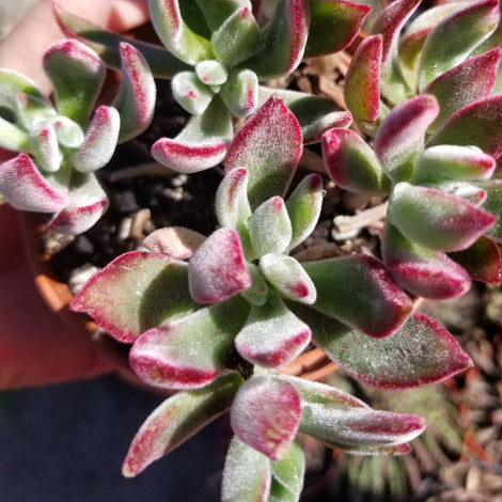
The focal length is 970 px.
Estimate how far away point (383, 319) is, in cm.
24.9
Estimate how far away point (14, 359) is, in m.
0.388
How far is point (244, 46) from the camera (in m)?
0.281
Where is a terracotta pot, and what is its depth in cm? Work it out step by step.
Pixel: (116, 349)
Endpoints: (35, 283), (334, 371)
Size in pixels = √((334 − 35)² + (371 − 283)²) = 312 px
True size ≈ 10.1 cm
Distance = focal length × true size / size in pixels = 970 × 10.1 / 312 = 31.4 cm
